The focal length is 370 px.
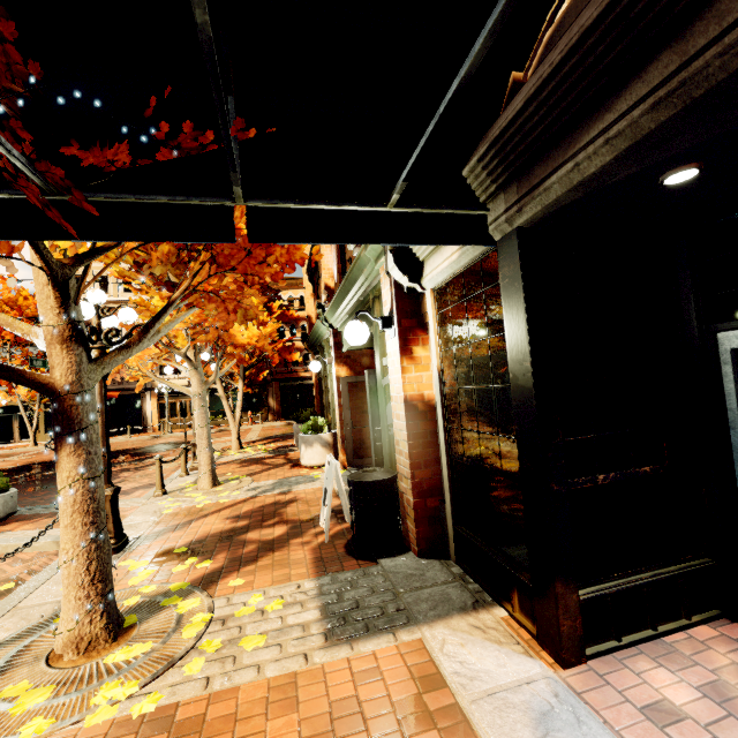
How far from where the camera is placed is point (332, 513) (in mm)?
5965

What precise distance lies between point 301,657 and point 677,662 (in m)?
2.58

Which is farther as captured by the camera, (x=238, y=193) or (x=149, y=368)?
(x=149, y=368)

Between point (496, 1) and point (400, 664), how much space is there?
14.2 feet

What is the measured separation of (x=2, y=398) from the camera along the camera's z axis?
23.2 metres

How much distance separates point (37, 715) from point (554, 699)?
10.8 ft

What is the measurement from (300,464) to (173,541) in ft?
16.8

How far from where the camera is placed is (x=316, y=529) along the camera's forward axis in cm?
534

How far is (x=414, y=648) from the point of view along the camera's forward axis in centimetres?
278

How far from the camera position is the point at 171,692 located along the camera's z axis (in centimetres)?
252

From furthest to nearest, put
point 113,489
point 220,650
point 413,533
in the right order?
point 113,489 > point 413,533 > point 220,650

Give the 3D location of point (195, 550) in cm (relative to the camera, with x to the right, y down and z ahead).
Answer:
(-234, 245, 497)

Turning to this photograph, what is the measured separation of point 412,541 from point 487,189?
370cm

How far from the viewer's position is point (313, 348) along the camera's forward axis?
1365 cm

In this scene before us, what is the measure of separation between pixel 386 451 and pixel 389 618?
2.59 metres

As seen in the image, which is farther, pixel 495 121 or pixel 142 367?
pixel 142 367

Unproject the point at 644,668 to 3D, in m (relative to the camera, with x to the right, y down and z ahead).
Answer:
(1.81, 1.97, 2.43)

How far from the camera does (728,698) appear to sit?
2.18m

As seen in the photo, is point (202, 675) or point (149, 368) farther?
point (149, 368)

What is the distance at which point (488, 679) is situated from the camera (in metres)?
2.40

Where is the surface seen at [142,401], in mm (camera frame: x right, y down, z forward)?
(-17443, 2530, 28406)

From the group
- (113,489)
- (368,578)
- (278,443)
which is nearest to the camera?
(368,578)

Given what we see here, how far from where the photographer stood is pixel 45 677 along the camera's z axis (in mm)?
2752
